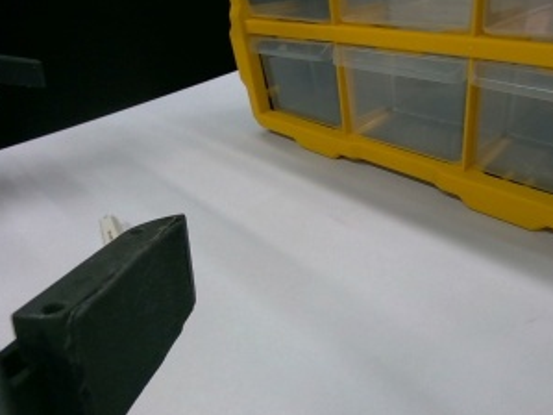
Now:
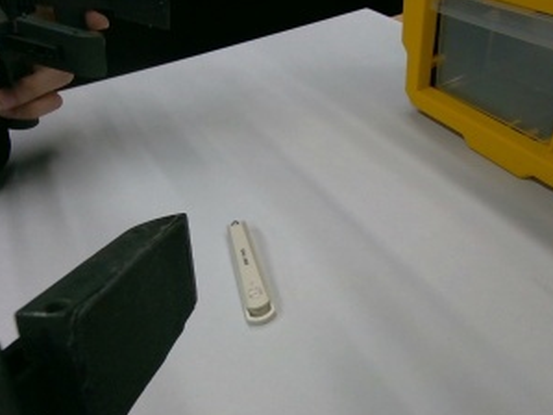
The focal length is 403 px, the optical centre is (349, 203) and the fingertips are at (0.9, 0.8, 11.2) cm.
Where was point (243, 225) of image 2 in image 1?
[112, 217]
